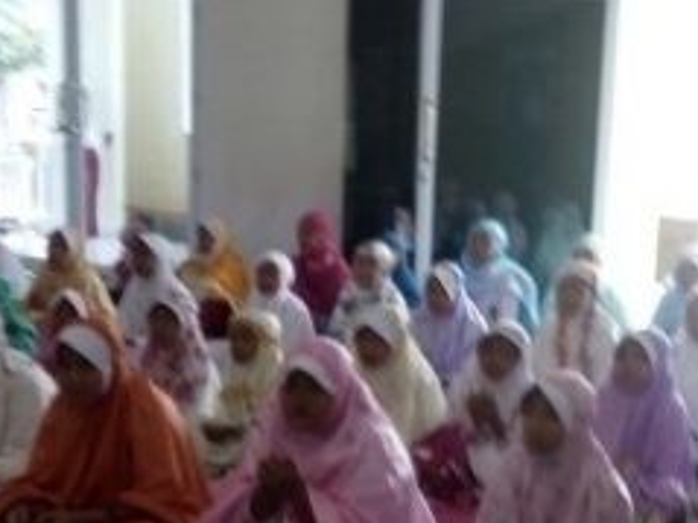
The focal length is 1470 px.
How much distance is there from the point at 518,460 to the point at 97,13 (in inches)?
254

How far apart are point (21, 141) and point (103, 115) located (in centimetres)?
65

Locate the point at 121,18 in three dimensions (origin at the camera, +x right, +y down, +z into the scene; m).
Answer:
(-1.41, -1.50, 9.44)

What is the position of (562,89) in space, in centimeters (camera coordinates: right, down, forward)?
(108, -86, 741)

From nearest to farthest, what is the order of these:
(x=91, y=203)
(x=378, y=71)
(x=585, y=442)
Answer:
(x=585, y=442), (x=378, y=71), (x=91, y=203)

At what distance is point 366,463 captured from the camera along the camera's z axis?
12.6 ft

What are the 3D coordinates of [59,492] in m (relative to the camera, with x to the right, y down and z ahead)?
(-0.80, 0.64, 4.10)

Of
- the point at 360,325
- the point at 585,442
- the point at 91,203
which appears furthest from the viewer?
the point at 91,203

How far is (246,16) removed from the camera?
28.1ft

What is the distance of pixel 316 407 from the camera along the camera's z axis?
3.81m

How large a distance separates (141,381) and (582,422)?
134 centimetres

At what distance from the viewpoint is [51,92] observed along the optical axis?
9550mm

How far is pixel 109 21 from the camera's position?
371 inches

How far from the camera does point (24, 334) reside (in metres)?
7.09

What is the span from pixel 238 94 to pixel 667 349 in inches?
171

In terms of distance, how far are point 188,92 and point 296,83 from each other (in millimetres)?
899

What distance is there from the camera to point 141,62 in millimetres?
9489

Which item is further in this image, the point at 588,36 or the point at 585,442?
the point at 588,36

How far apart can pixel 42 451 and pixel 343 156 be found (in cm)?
432

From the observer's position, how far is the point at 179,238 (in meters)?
9.30

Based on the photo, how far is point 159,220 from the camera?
9.48 meters

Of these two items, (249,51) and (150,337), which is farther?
(249,51)

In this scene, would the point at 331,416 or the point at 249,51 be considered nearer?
the point at 331,416
